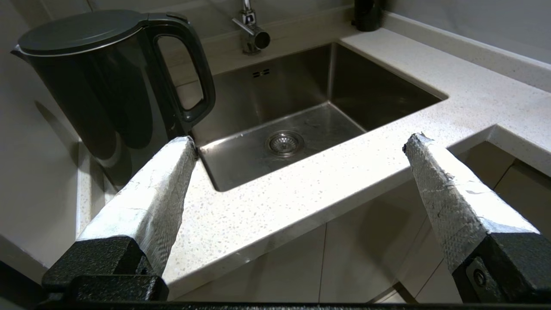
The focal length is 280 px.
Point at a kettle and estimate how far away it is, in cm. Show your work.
Location: (108, 86)
Opposite edges: (65, 115), (188, 21)
Span in pixels = √((188 - 65)² + (115 - 21)²) = 155 px
Actual span ≈ 18.1 cm
Distance from the camera = focal length · actual span / span in pixels = 280 · 18.1 / 155 = 32.7 cm
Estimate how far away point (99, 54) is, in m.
0.284
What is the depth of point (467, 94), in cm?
57.2
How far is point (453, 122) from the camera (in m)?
0.511
